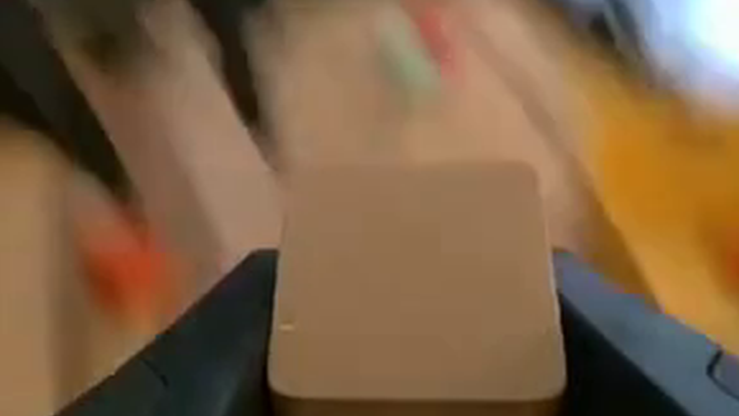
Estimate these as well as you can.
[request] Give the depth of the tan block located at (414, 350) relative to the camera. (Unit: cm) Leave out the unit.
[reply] 8.3
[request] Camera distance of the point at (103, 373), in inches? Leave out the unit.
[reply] 14.8
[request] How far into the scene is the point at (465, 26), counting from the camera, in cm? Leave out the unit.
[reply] 65.2
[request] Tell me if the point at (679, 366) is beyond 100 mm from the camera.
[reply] No
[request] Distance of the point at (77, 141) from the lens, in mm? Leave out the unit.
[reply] 221
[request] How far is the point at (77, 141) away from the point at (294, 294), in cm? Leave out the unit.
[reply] 15.5
